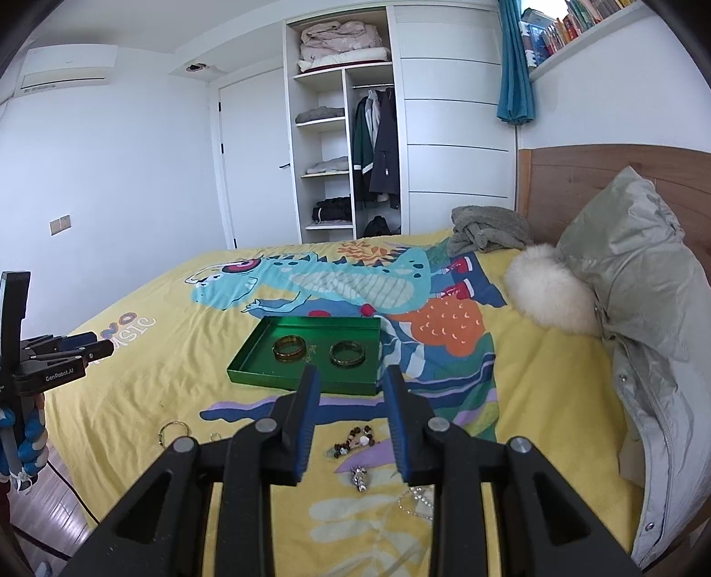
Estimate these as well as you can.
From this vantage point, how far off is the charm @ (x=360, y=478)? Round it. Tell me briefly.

0.3 m, roughly.

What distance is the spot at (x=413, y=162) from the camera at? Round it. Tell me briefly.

Roughly 1.5 m.

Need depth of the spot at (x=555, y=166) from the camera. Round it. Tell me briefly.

0.8 m from the camera.

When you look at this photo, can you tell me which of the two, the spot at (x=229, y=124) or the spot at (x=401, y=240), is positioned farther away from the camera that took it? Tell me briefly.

The spot at (x=229, y=124) lies farther out.

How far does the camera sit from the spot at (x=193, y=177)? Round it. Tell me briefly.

Roughly 2.1 m.

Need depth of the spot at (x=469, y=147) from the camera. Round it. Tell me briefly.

Roughly 1.4 m.

